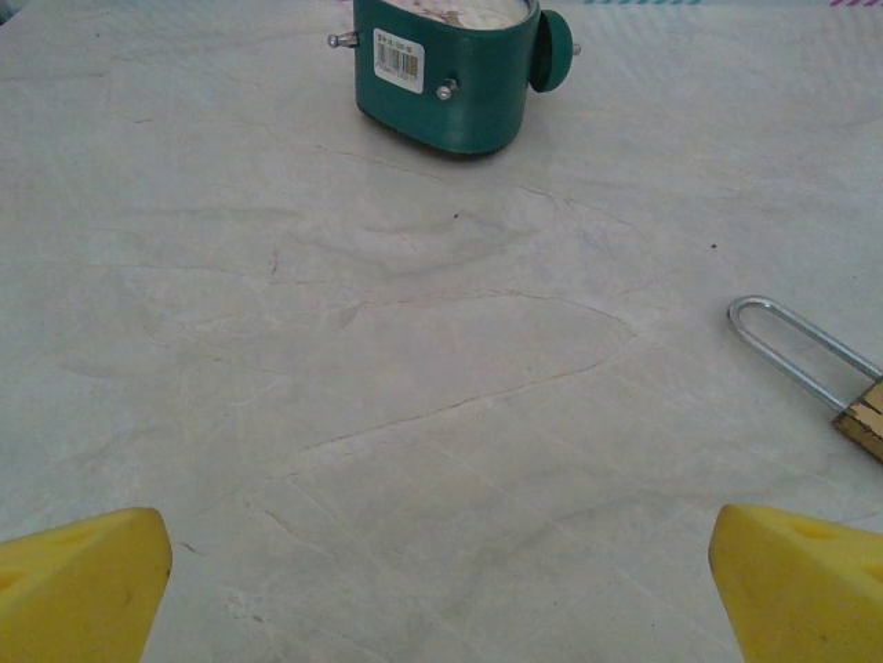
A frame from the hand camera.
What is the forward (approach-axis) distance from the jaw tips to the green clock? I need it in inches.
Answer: 7 in
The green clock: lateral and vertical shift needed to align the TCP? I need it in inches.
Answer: right by 0 in; up by 3 in
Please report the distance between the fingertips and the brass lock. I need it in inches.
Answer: 6 in
